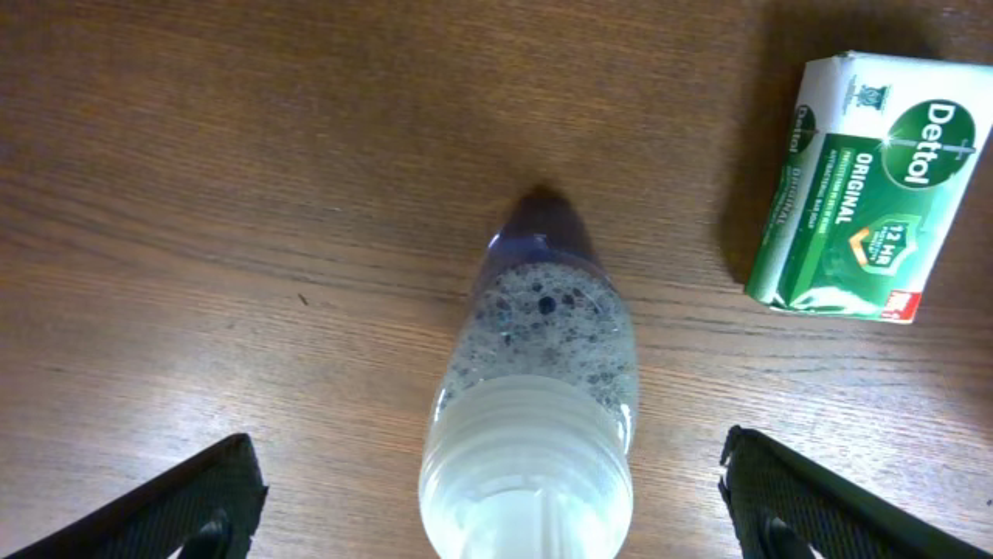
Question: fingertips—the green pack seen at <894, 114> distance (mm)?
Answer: The green pack seen at <894, 114> is 166 millimetres away.

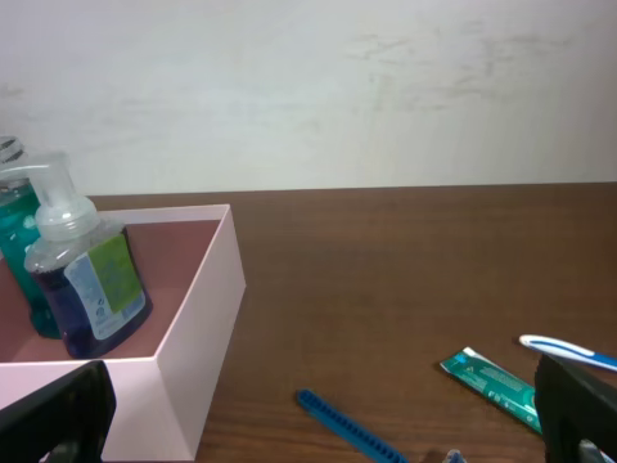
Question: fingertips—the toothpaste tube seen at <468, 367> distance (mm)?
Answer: The toothpaste tube seen at <468, 367> is 243 millimetres away.

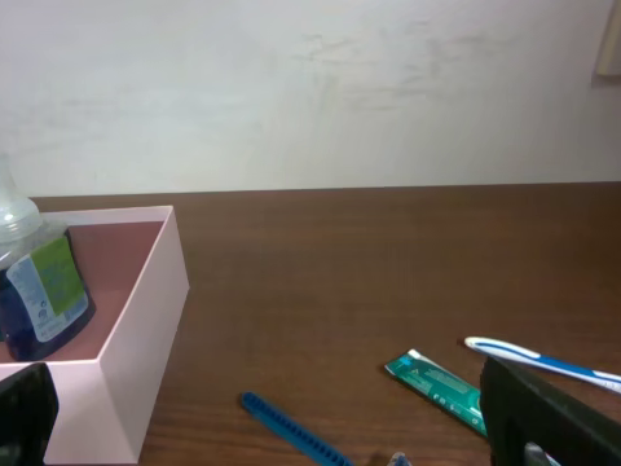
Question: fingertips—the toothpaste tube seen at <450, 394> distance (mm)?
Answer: The toothpaste tube seen at <450, 394> is 234 millimetres away.

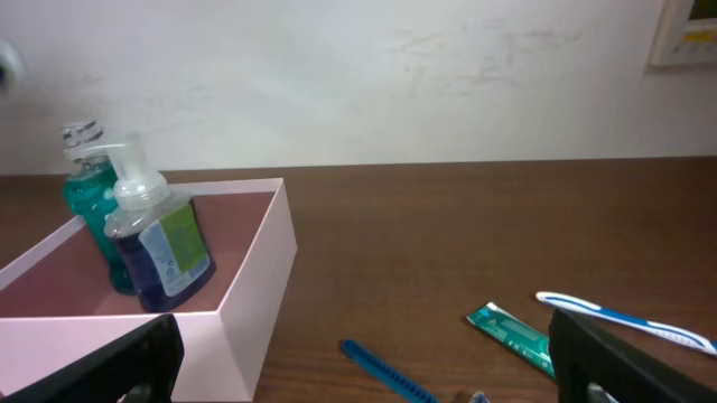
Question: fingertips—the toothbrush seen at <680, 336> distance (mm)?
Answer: The toothbrush seen at <680, 336> is 314 millimetres away.

